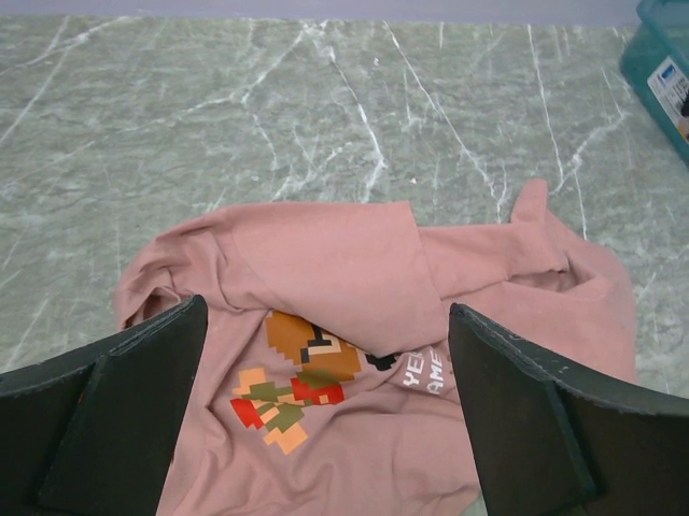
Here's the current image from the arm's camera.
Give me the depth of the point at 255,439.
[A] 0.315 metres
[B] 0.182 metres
A
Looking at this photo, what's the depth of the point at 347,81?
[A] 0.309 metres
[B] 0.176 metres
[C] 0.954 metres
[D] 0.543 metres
D
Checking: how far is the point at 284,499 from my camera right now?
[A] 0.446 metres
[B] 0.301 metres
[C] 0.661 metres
B
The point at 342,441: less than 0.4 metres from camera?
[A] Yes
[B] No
A
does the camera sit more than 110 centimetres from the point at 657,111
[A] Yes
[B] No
B
